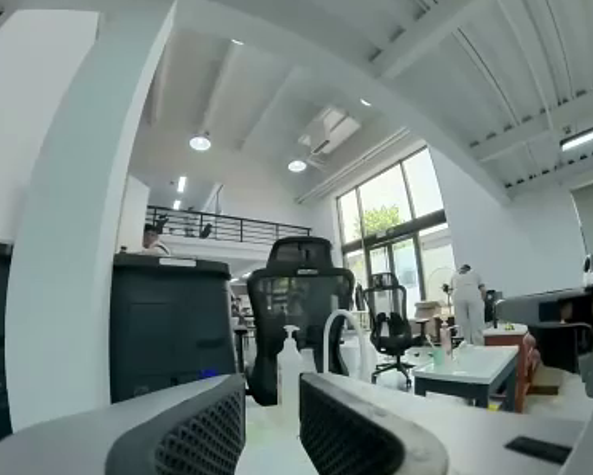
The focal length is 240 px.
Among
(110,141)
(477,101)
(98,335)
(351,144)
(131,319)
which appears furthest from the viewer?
(351,144)

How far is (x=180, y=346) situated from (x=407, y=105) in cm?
234.5

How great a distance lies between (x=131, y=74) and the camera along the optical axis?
61.1 cm

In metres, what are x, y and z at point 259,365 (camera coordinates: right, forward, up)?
(-0.177, 1.071, -0.629)

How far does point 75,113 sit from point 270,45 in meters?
1.28

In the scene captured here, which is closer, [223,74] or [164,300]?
[164,300]

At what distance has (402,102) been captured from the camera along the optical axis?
185.9 cm

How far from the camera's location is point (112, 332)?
0.65 meters

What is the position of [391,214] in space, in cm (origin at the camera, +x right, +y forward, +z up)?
(261.2, 650.1, 65.7)

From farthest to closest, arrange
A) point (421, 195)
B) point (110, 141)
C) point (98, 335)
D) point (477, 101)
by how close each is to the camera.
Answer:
point (421, 195), point (477, 101), point (110, 141), point (98, 335)

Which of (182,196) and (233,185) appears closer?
(182,196)

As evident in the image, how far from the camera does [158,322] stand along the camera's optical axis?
742 millimetres

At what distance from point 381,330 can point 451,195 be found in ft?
13.22

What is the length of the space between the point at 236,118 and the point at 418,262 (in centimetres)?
624.3

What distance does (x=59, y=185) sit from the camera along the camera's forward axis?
437mm

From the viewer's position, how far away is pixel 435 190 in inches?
217.98

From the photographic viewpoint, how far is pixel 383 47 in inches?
62.62

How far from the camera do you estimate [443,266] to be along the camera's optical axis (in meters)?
5.16

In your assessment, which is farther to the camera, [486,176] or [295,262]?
[486,176]

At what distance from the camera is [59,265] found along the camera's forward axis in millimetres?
402

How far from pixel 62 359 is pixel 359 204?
758.4 cm

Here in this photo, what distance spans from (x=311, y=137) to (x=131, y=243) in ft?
18.83

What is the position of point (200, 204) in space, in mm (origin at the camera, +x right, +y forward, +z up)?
(-2793, 6686, 990)
